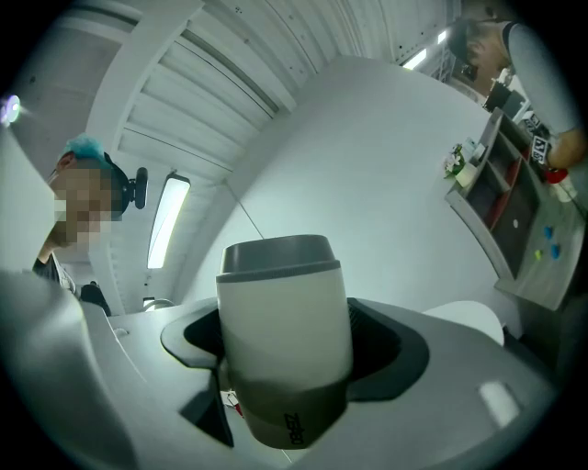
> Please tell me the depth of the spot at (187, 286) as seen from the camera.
About 191.3 cm
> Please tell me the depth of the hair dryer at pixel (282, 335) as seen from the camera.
About 6.2 cm
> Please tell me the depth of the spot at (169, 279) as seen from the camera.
About 191.6 cm
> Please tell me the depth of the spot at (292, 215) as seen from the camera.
About 96.2 cm
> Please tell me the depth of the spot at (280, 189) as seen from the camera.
About 103.6 cm
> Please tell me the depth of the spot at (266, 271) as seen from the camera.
About 6.7 cm
